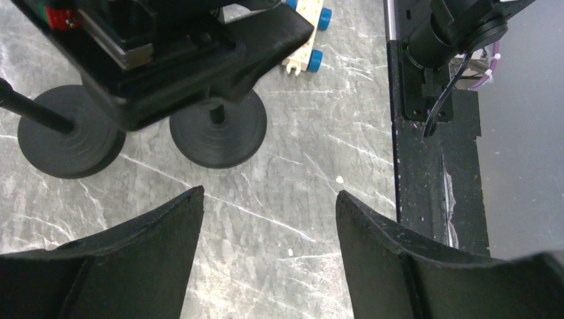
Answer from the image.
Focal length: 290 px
Relative to the camera, the surface at (540,50) sits at a depth of 43 cm.
The distance from the surface at (540,50) to the surface at (298,104) is 38 cm.
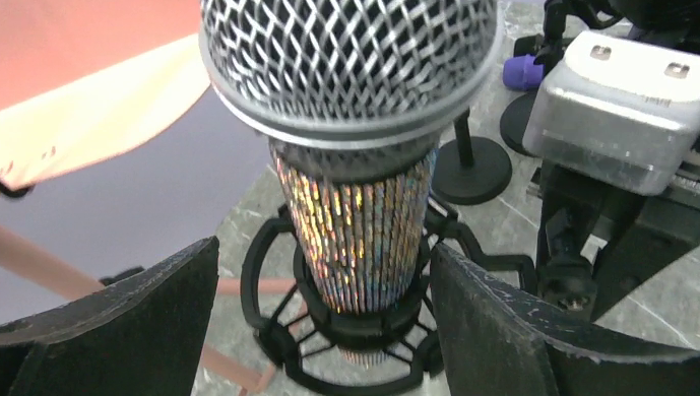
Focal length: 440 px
Relative to the camera, the surface at (340,101) sits at a depth of 8 cm.
The distance from the surface at (246,135) to the surface at (340,101) is 64 cm.
